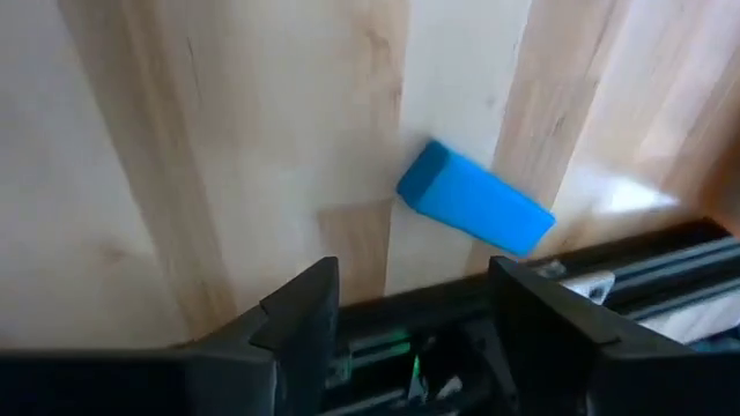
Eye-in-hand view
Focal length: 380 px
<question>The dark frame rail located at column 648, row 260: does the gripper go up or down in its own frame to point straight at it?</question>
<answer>Down</answer>
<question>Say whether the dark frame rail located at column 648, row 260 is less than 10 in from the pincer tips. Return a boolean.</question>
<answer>True</answer>
